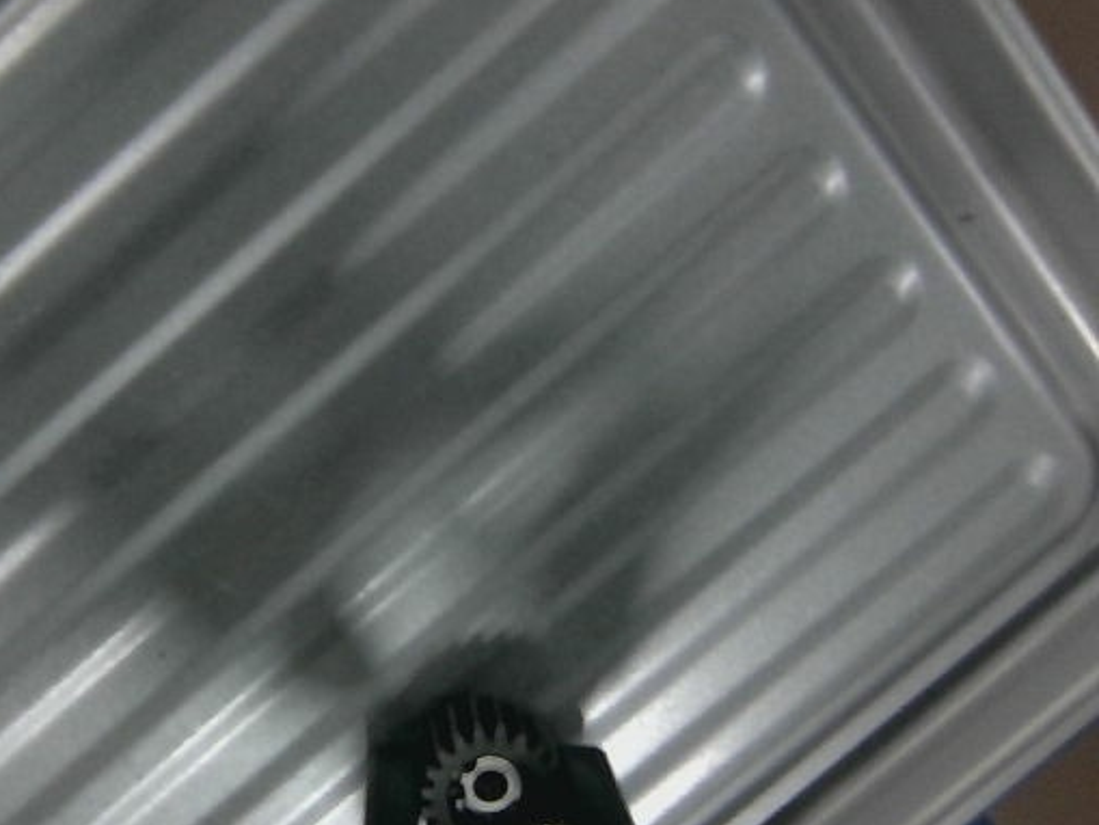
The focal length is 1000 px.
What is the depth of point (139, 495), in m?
0.14
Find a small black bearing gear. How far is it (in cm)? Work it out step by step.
Pixel: (491, 761)
Edges: (425, 773), (548, 784)
Size in pixels = √((548 − 425)² + (784 − 773)²) = 123 px
Physical size ≈ 1.8 cm
Distance = focal length × physical size ÷ size in pixels = 1000 × 1.8 ÷ 123 = 14.6 cm
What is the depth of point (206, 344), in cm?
14.0
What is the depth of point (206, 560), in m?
0.14
